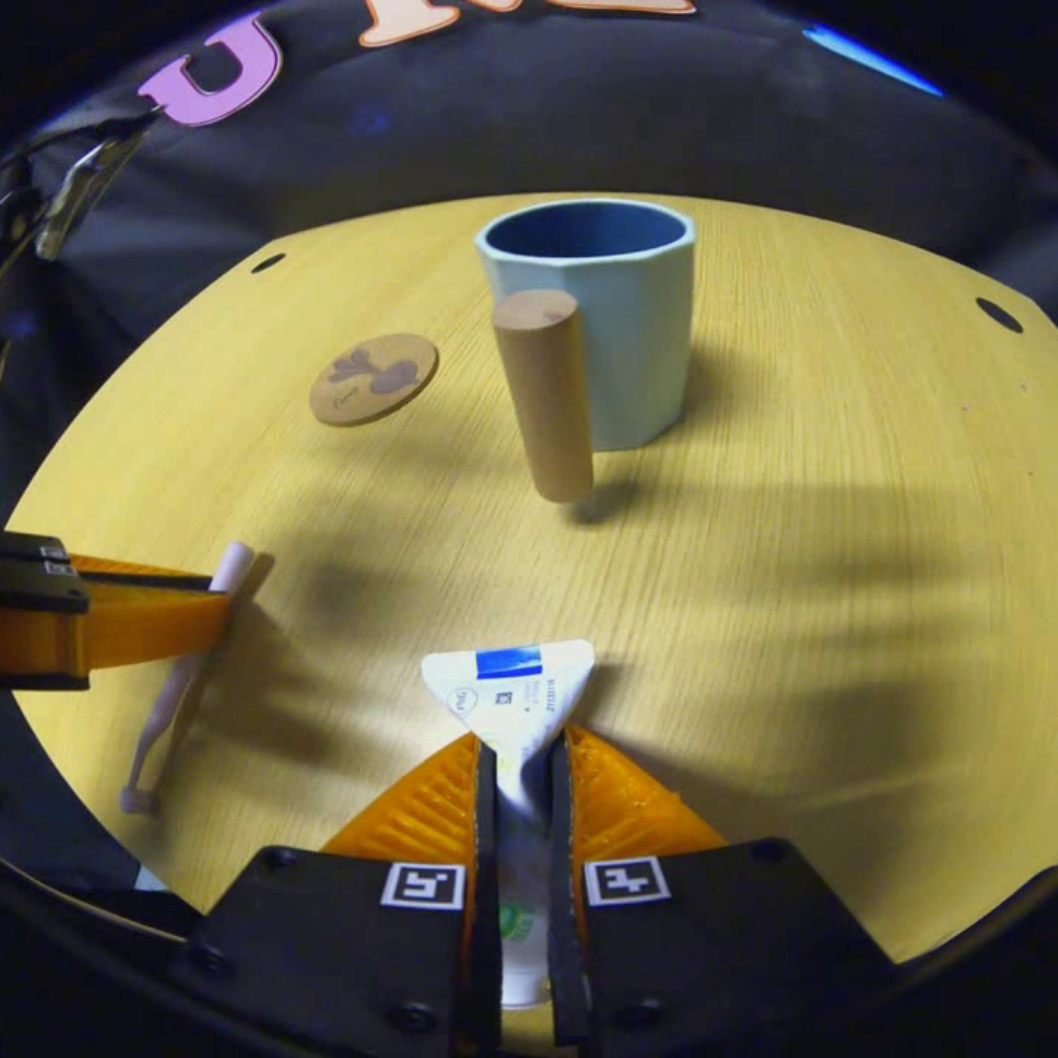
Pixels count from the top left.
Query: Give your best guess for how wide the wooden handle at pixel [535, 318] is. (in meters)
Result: approx. 0.021 meters
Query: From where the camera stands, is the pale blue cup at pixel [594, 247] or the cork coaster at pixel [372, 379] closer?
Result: the pale blue cup
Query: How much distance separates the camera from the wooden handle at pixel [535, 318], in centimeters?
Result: approx. 10.4 centimeters
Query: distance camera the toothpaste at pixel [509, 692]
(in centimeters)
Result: approx. 12.4 centimeters
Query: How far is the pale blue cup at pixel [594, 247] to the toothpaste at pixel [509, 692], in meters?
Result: approx. 0.199 meters
